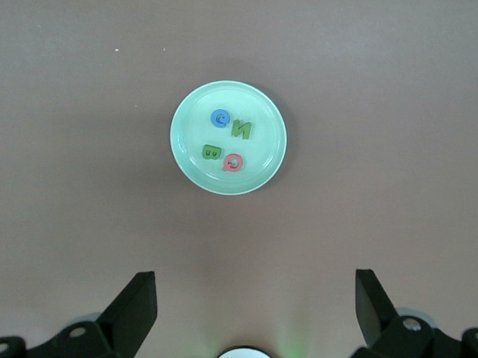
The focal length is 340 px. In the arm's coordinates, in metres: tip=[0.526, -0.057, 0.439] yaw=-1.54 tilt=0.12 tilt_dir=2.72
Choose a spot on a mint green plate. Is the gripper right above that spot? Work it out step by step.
Mint green plate: at (228, 129)
Spot straight below the gripper: (281, 133)
Gap right in the picture: about -0.094 m
Gap up in the picture: about 0.006 m
Picture right, in the arm's axes = (cos(yaw), sin(yaw)) = (cos(-1.54), sin(-1.54)) = (0.031, -1.000)
Picture up, in the arm's axes = (-sin(yaw), cos(yaw)) = (1.000, 0.031)
Move = gap right * picture right + gap up * picture up = -0.094 * (0.031, -1.000) + 0.006 * (1.000, 0.031) = (0.003, 0.094) m
Target = tip + move = (0.526, -0.057) + (0.003, 0.094) = (0.529, 0.037) m
Distance to move = sqrt(0.003^2 + 0.094^2) = 0.094 m
Lined up (within 0.02 m)? 0.094 >= 0.02, so no
